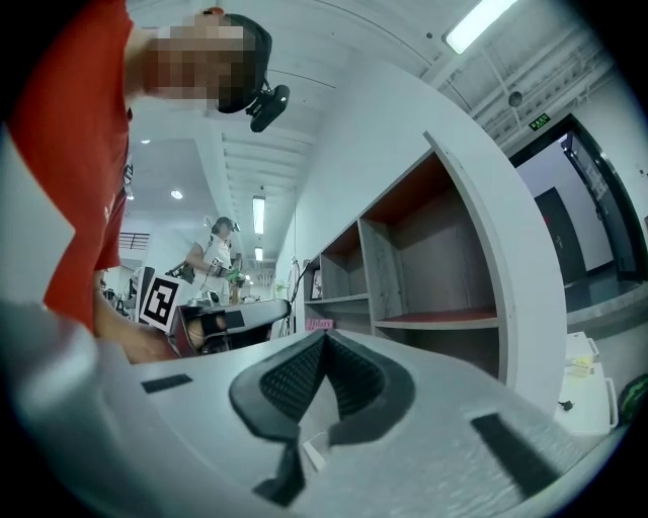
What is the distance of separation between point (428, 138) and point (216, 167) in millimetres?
2370

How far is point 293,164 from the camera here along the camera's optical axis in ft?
6.669

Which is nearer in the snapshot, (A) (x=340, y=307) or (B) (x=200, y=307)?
(B) (x=200, y=307)

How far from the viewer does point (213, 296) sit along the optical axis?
20.4 centimetres

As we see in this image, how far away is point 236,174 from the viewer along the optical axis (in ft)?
6.669

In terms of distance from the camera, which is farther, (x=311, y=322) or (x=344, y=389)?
(x=311, y=322)

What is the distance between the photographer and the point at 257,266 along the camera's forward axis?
3903 millimetres

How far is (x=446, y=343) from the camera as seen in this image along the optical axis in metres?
0.263

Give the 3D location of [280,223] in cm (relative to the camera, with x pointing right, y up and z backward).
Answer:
(-97.9, 72.6, -327.1)

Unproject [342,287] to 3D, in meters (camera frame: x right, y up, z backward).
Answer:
(0.079, -0.145, -0.676)

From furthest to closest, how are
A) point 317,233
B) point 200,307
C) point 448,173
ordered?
point 317,233
point 448,173
point 200,307

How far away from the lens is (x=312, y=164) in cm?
149.9

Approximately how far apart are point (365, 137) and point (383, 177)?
30.3 cm

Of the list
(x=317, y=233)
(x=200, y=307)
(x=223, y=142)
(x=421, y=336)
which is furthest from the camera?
(x=223, y=142)

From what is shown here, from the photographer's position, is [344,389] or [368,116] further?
[368,116]

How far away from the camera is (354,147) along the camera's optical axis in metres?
0.710

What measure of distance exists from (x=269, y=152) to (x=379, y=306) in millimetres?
2282

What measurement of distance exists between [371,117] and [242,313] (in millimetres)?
896

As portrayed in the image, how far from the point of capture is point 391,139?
46.1 centimetres

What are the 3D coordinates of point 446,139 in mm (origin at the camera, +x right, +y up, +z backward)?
(309, 299, -272)

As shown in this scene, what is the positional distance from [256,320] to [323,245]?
0.917 meters

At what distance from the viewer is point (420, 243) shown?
0.363 meters

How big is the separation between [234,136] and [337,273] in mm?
2107
